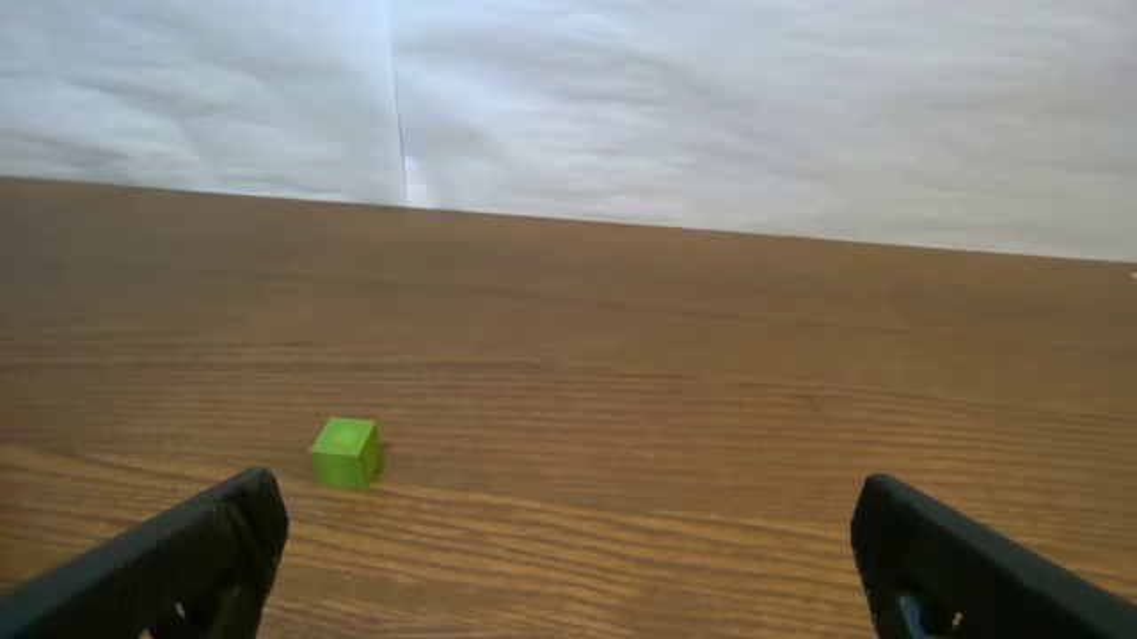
Can the hand, opened 1.7 centimetres, get around the green cube at pixel (345, 449)?
Nope.
